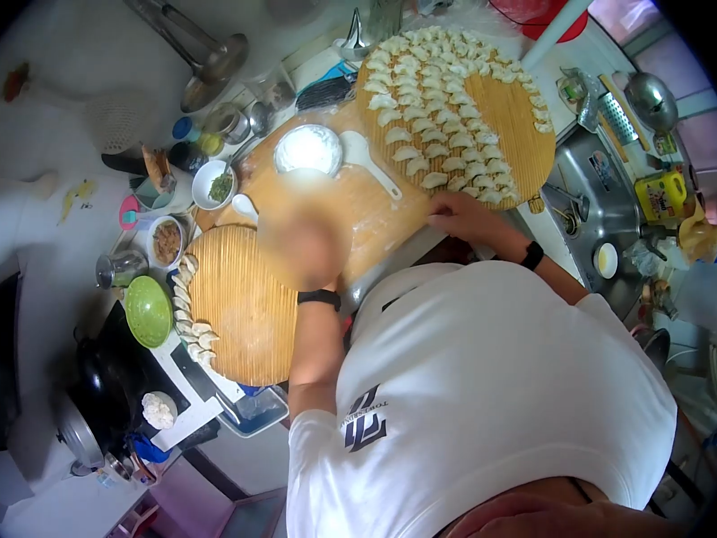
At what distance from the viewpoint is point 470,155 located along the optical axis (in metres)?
0.52

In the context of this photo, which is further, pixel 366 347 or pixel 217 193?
pixel 217 193

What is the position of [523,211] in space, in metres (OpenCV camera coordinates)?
(0.417, -0.151, 0.598)

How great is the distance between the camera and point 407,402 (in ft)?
0.66

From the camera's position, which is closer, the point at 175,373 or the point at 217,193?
the point at 217,193

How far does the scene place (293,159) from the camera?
1.760 ft

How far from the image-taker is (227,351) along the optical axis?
0.62 meters

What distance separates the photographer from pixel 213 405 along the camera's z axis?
2.132ft

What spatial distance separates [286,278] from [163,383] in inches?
23.57

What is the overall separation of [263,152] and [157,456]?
3.899 ft

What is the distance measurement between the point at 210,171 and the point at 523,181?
0.72 m

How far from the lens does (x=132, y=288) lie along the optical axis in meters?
0.57

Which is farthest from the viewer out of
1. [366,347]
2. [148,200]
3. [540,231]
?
[540,231]

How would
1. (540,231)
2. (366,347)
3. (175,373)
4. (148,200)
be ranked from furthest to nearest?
1. (175,373)
2. (540,231)
3. (148,200)
4. (366,347)

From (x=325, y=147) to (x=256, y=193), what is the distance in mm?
185

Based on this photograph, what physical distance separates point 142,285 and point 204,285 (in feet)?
0.73

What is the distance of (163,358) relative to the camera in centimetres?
66.1

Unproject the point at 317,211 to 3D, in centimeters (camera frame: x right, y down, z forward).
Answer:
(-7.9, -11.1, 52.1)

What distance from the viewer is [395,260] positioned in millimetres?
649

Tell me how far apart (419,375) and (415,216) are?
16.05 inches

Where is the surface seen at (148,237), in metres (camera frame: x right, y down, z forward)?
(-0.553, -0.096, 0.573)

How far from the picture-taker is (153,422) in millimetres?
558
